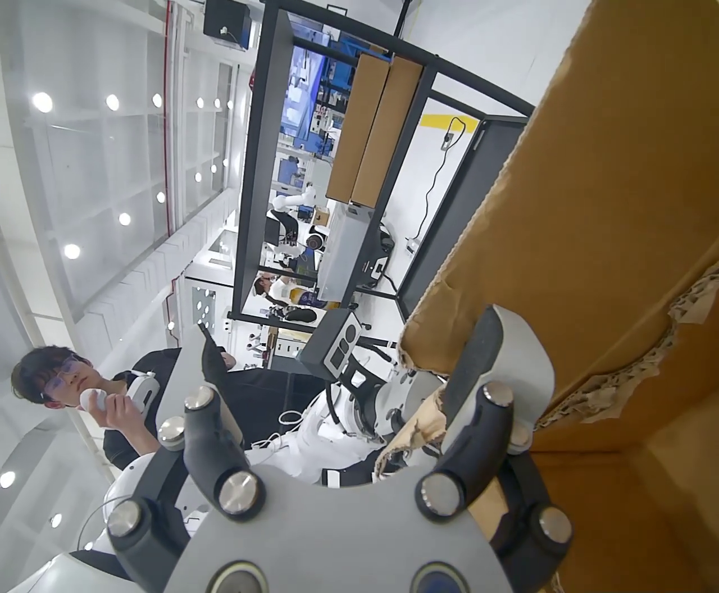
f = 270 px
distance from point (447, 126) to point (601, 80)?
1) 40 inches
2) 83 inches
2)

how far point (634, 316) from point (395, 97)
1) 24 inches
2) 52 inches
1)

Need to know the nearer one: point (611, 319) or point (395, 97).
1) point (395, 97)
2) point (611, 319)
2)

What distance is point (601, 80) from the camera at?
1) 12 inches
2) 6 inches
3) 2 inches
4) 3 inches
4)

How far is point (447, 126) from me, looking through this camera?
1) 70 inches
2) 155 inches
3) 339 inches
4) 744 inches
1)

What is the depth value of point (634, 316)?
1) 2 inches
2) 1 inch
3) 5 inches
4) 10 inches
3)

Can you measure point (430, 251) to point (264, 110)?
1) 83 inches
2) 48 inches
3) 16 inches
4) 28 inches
4)

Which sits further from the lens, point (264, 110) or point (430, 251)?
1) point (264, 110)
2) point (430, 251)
2)

